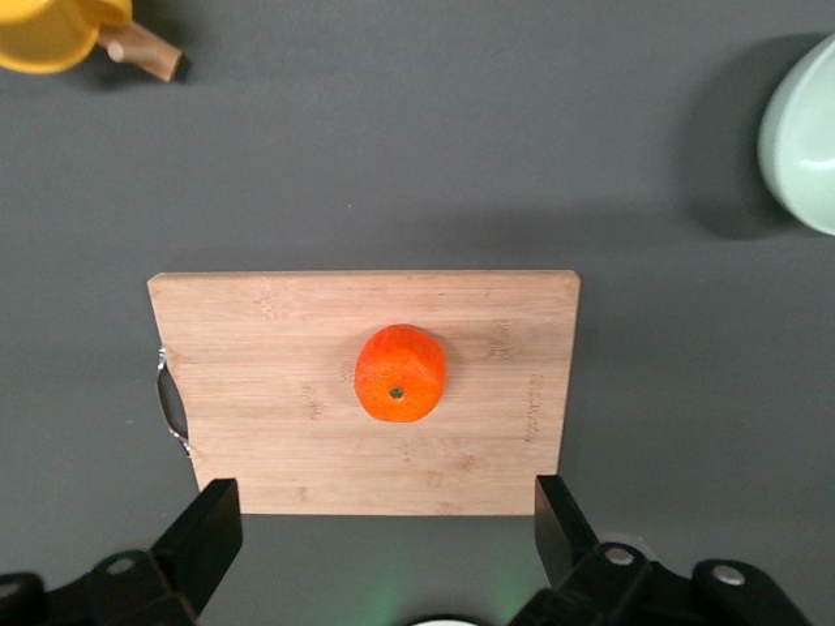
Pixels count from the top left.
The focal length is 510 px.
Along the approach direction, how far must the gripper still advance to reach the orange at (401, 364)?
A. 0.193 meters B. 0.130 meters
A
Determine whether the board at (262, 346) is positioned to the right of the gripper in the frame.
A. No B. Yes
A
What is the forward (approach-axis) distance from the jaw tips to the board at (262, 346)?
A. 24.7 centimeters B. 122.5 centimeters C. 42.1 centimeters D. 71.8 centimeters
A
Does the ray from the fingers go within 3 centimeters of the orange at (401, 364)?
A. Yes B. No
A
